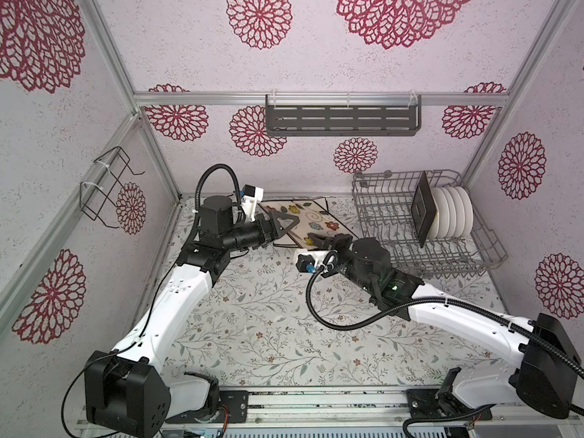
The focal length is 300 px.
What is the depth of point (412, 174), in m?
1.209
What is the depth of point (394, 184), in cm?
124.5
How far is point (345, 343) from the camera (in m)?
0.859
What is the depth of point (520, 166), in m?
0.947
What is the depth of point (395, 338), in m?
0.868
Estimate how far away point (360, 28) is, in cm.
81.3
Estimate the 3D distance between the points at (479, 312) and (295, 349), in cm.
52.2
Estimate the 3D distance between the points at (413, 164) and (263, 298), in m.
0.765
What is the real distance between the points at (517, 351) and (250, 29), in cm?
92.8
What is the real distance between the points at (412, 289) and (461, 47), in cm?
73.1
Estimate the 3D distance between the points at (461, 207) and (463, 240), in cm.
16.8
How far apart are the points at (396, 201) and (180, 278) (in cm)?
93.1
